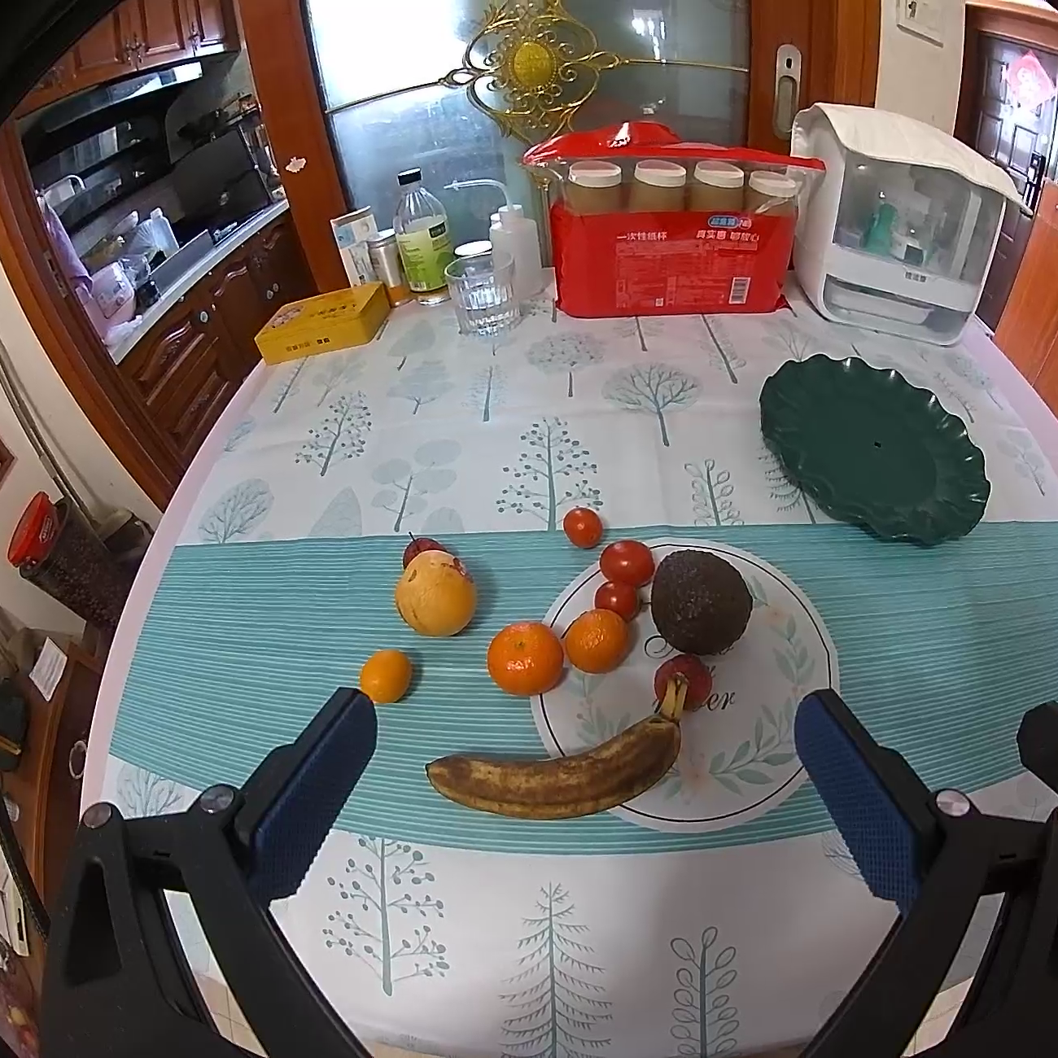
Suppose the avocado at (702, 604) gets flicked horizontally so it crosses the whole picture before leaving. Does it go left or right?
left
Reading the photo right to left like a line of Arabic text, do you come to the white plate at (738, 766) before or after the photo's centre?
before
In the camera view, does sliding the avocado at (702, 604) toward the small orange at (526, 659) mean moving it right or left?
left
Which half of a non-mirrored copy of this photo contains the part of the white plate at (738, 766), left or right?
right
